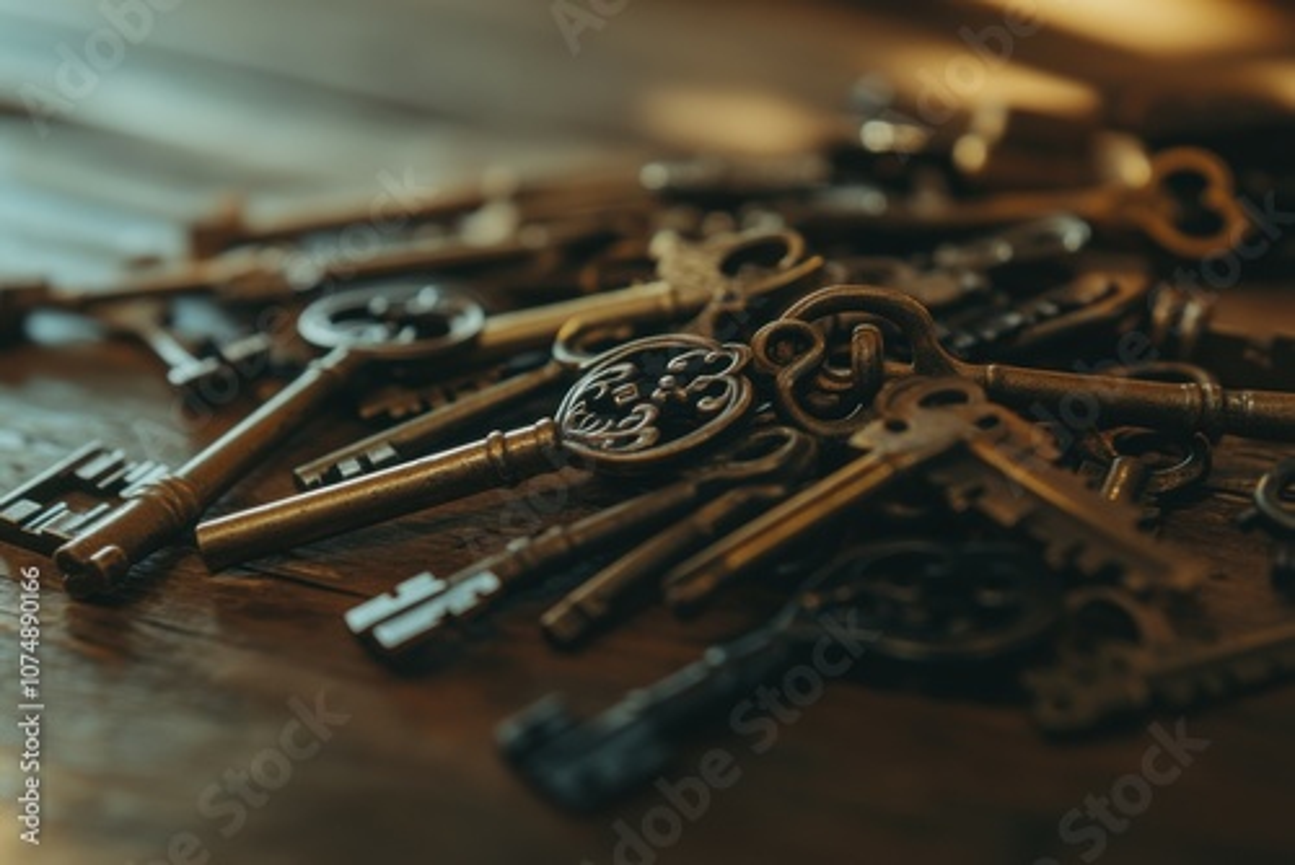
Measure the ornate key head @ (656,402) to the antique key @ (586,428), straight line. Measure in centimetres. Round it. 1
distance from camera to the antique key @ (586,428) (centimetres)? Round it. 26
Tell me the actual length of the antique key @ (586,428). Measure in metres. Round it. 0.07
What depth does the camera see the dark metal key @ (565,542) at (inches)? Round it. 10
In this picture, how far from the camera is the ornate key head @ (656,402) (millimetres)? 257
